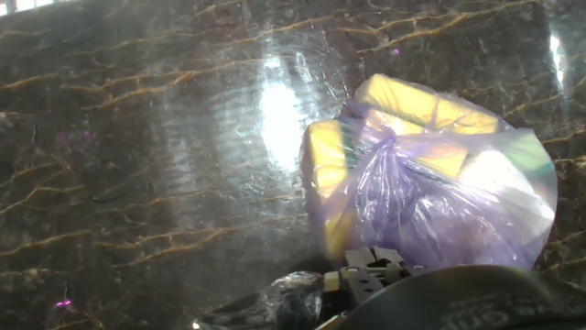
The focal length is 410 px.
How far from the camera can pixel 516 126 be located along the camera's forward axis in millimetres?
381

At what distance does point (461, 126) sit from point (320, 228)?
0.398 feet

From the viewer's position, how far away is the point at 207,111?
0.383 m

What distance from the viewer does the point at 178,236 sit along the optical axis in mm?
381

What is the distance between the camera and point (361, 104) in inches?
11.77

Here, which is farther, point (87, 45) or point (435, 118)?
point (87, 45)

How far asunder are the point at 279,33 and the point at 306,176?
5.67 inches

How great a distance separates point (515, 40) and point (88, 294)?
1.493 feet

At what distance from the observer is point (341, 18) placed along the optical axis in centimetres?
38.2

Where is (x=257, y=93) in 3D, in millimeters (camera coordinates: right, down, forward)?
(-38, -69, 383)

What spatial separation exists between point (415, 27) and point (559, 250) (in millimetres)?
242

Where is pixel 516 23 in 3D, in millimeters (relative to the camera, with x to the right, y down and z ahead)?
(200, -132, 382)

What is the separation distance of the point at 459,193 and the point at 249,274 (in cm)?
20.5

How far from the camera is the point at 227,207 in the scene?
382 mm

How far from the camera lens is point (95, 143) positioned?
1.255 ft

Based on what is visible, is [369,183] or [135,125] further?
[135,125]

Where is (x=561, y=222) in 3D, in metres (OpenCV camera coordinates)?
(0.239, 0.050, 0.379)

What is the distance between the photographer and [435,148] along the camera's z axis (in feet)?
0.904

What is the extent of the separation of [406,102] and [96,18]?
0.960 feet

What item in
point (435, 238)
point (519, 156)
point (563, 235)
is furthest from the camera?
point (563, 235)

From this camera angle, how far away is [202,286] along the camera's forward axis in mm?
380

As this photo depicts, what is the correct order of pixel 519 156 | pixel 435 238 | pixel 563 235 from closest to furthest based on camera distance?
pixel 435 238, pixel 519 156, pixel 563 235
